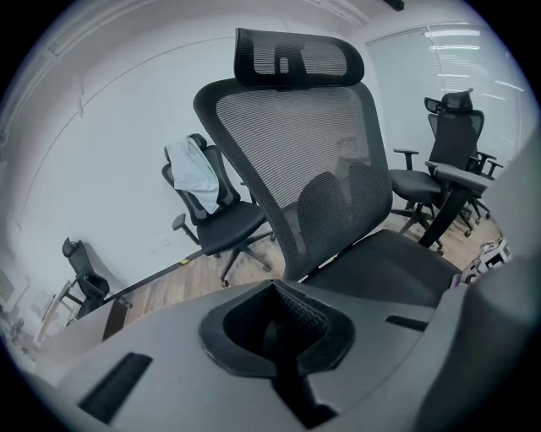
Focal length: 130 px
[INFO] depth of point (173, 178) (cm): 81.9
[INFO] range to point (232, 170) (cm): 107.4
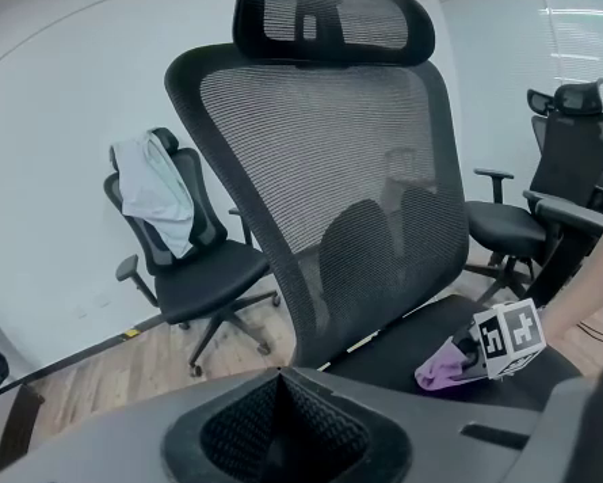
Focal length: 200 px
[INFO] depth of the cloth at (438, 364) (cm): 30.3
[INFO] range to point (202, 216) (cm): 101.8
